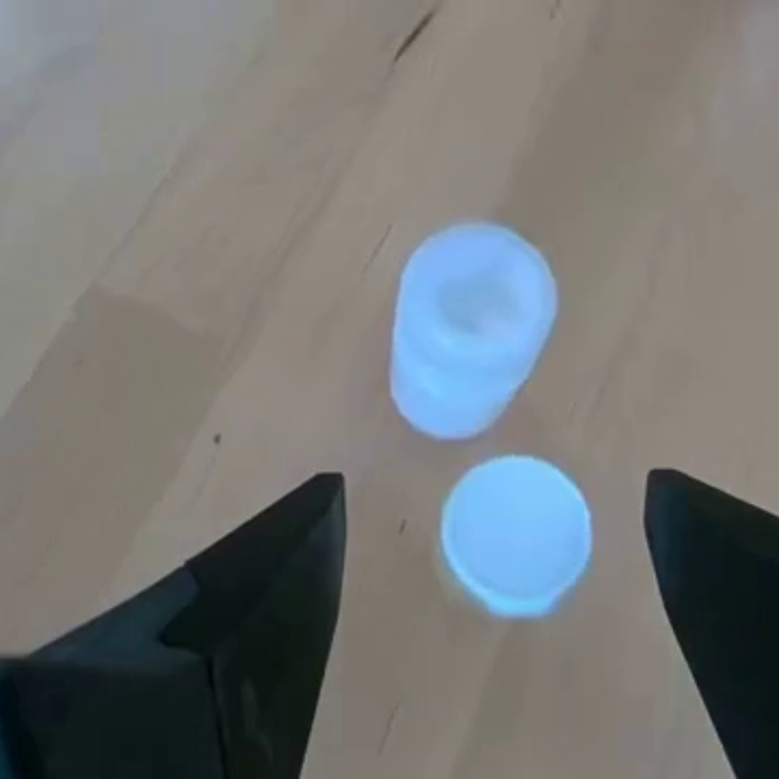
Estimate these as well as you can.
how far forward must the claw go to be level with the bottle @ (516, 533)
The forward distance from the fingertips along the gripper's pointing direction to the bottle @ (516, 533) is 0.7 centimeters.
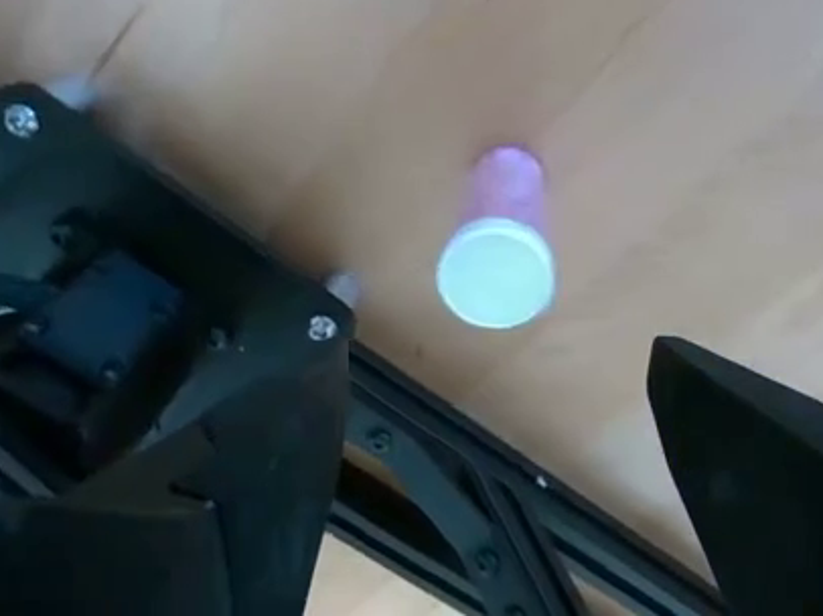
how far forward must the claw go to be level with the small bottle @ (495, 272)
The forward distance from the fingertips along the gripper's pointing direction to the small bottle @ (495, 272) is 4.8 centimeters.
